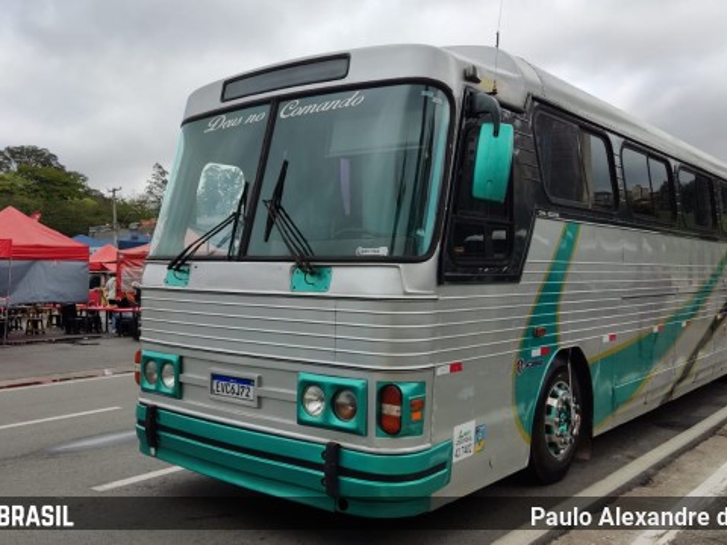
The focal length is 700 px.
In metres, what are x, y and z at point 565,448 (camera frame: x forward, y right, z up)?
(5.78, 1.64, -1.43)

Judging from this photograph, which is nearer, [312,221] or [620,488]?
[312,221]

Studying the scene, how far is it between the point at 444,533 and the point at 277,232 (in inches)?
88.2

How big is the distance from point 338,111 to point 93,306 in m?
20.9

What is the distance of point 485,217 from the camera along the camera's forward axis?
4576 millimetres

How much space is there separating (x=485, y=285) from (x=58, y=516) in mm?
3403

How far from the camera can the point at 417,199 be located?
13.5ft

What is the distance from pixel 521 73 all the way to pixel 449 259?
6.10 ft

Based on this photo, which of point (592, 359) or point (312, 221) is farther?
point (592, 359)

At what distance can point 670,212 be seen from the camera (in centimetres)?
771

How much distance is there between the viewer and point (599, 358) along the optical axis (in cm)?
624

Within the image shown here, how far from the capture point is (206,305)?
15.3 feet

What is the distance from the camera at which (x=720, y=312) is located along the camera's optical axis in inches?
377

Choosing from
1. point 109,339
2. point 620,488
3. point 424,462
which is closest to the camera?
point 424,462

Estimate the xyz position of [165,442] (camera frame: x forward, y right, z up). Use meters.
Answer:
(4.87, -1.39, -1.20)

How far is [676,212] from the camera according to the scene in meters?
7.90

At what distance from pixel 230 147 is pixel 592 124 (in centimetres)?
329

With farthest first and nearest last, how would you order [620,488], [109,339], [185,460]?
[109,339] > [620,488] > [185,460]

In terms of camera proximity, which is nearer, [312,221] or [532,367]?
[312,221]

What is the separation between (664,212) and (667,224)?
15 cm

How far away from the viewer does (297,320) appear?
4181mm

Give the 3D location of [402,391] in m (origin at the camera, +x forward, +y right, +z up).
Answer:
(3.91, 0.21, -0.66)

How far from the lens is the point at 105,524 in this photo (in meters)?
4.70
